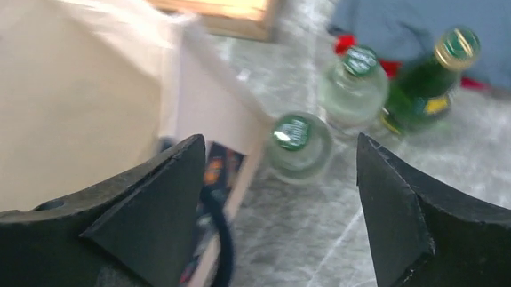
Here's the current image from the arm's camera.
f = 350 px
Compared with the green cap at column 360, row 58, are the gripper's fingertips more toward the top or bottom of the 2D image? bottom
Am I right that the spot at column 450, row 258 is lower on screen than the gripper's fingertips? yes
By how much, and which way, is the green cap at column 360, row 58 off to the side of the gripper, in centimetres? right by 5.7
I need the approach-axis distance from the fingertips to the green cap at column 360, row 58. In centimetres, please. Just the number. 11.3
